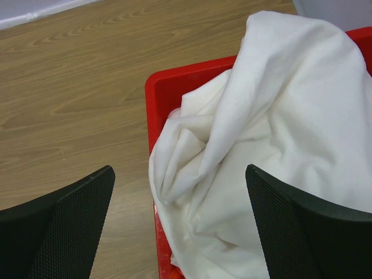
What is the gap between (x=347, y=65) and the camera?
19.8 cm

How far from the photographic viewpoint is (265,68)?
17.9 cm

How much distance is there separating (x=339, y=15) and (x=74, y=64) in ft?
1.48

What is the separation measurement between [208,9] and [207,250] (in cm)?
39.7

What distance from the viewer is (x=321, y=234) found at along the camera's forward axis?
0.216ft

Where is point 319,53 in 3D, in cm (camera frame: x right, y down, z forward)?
(11.5, -7.6, 19.6)

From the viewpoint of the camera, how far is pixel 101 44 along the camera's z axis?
43.0 cm

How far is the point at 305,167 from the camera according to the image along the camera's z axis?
0.626 ft

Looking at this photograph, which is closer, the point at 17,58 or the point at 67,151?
the point at 67,151

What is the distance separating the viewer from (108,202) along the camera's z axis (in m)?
0.14

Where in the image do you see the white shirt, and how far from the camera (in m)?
(273, 116), 0.214 m

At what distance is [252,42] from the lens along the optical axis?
183 mm

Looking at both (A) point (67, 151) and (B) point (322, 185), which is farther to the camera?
(A) point (67, 151)

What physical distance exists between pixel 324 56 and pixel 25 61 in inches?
20.31

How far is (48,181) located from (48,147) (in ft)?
0.19

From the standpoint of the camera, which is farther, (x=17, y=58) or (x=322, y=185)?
(x=17, y=58)

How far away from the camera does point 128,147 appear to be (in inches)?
13.98

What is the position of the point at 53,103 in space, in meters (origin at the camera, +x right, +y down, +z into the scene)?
(-0.242, -0.066, 0.407)
